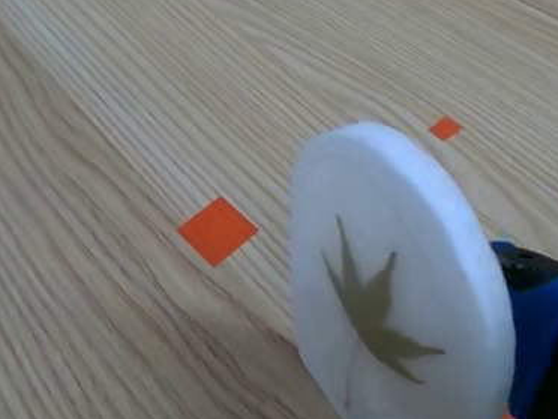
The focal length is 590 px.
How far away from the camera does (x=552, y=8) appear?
252 millimetres

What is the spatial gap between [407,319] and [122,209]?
0.124 metres

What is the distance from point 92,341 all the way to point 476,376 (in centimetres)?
11.5

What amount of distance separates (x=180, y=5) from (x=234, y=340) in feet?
0.535

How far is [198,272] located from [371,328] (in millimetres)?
82

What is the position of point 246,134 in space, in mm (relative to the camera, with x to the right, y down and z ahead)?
(-12, -27, 213)

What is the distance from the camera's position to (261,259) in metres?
0.181

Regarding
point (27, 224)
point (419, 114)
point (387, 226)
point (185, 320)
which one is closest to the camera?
point (387, 226)

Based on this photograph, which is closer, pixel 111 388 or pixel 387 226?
pixel 387 226

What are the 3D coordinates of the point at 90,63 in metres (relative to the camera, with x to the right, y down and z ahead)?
(-0.077, -0.059, 0.241)

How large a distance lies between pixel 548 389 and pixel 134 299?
0.394 feet

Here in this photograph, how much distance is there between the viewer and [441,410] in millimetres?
98

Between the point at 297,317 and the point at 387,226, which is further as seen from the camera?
the point at 297,317

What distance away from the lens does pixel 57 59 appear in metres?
0.244

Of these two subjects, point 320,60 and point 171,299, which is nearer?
point 171,299

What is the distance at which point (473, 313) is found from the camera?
8.2 cm

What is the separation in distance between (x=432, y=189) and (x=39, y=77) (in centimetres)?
20.1

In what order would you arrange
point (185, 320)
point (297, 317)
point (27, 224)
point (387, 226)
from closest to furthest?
1. point (387, 226)
2. point (297, 317)
3. point (185, 320)
4. point (27, 224)

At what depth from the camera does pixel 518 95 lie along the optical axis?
221 mm

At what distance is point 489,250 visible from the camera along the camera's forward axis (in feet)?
0.271

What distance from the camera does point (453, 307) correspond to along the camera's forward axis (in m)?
0.085

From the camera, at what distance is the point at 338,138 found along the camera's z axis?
0.096m

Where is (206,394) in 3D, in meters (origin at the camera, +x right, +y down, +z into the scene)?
(-0.020, 0.050, 0.155)
